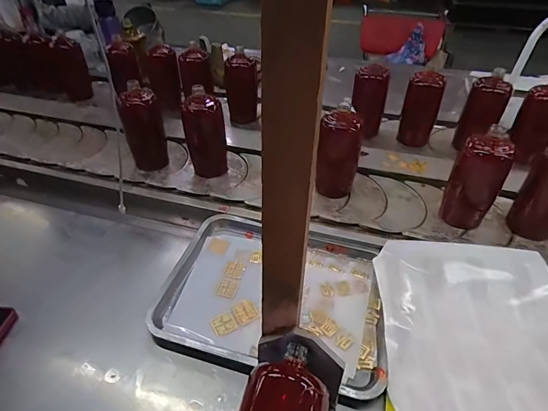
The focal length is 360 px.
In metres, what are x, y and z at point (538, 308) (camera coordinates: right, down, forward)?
(0.392, 0.153, 0.528)

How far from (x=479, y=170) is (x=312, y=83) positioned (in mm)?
501

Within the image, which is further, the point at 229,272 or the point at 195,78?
the point at 195,78

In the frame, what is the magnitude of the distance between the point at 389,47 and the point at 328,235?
1.70m

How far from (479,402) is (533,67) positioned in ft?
5.41

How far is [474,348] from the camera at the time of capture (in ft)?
1.61

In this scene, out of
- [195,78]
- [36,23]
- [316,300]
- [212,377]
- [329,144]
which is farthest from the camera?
[36,23]

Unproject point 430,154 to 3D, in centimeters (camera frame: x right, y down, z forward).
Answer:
(39.5, -12.9, 90.1)

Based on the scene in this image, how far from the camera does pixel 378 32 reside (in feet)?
6.41

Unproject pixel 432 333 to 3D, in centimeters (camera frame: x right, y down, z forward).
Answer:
(22.7, 18.2, 50.9)

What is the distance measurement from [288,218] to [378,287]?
31.7 centimetres

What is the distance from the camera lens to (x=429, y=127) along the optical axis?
0.89 m

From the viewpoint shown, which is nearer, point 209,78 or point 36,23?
point 209,78

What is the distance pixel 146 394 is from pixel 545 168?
0.70m

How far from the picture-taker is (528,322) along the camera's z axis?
515 millimetres

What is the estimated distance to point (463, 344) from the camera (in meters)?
0.50

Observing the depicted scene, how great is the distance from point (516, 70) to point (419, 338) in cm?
88.6

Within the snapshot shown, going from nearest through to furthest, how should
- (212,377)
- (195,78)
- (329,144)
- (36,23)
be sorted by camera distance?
(212,377) < (329,144) < (195,78) < (36,23)

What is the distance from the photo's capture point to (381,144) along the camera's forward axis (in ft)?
2.99

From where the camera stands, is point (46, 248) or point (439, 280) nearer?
point (439, 280)

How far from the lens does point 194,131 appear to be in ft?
2.49

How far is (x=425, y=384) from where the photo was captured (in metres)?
0.45

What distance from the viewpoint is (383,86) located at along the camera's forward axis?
0.86m
